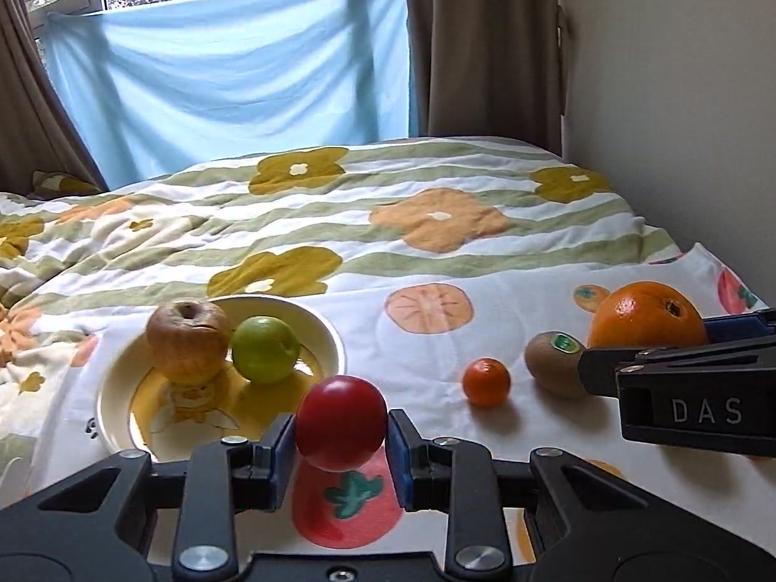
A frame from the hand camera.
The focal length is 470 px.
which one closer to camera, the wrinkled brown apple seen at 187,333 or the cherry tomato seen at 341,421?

cherry tomato

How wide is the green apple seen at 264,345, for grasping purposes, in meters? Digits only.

0.05

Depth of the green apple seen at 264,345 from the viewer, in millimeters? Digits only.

345

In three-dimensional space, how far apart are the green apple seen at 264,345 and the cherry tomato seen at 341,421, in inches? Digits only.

8

